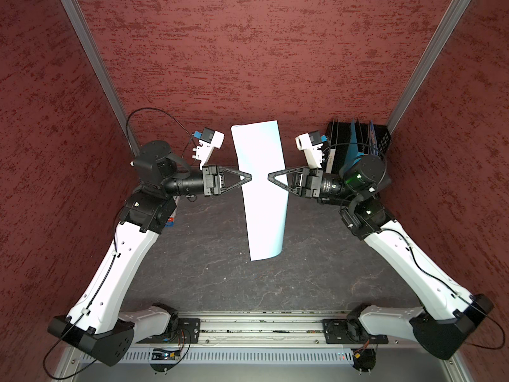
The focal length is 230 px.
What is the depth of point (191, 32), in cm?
77.3
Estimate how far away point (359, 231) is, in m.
0.49
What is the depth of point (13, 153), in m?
0.56
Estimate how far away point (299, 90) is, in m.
0.93
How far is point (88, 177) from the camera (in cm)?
82.2
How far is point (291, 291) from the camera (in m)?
0.84
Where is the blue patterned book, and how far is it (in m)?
(373, 142), 0.911 m
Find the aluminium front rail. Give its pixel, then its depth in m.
(223, 338), 0.744 m
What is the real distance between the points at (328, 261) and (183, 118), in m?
0.86
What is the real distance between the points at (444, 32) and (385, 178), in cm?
73.0
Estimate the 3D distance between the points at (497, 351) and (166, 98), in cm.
133.7
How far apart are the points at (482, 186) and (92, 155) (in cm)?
125.2
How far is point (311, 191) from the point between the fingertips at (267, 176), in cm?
9.9
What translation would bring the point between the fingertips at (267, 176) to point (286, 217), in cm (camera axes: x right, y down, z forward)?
4.5, 9.2, 1.9
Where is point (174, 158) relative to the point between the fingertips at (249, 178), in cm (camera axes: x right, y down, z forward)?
-14.1, -3.3, -9.2
